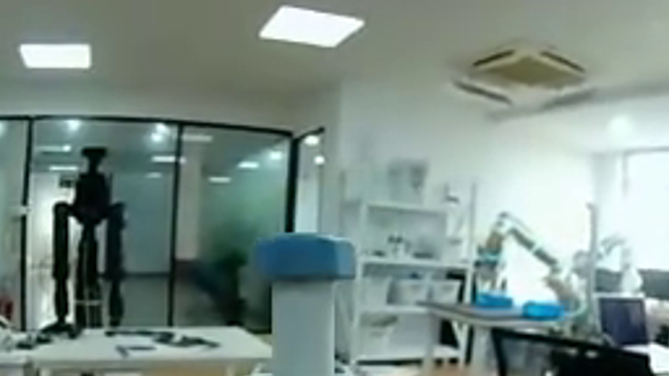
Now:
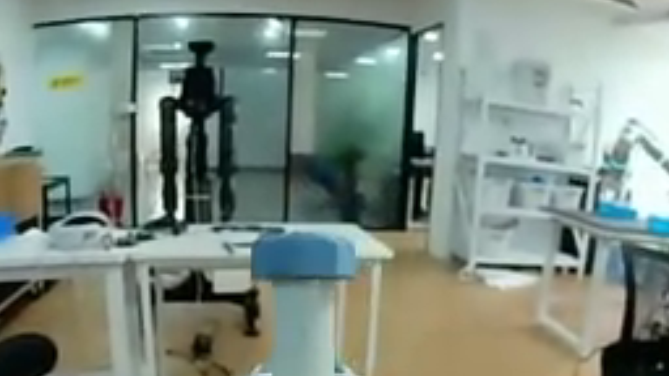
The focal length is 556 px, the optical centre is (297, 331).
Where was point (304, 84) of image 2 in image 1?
[189, 189]
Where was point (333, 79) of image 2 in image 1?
[217, 184]
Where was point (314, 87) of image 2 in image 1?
[199, 192]
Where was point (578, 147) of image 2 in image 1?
[455, 242]
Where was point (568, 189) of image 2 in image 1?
[445, 283]
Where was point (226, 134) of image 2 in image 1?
[114, 239]
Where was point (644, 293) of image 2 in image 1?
[522, 375]
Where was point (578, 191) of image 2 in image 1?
[456, 285]
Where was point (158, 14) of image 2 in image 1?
[52, 115]
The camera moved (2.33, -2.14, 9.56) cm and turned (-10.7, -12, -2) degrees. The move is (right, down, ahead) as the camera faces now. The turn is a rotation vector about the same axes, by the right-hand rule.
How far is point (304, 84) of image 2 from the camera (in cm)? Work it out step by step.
In image 1: (189, 189)
Lens distortion: too large to triangulate
Depth by eye ≈ 526.0 cm
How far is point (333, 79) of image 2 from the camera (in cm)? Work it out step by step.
In image 1: (217, 184)
Lens distortion: too large to triangulate
Depth by eye ≈ 526.5 cm
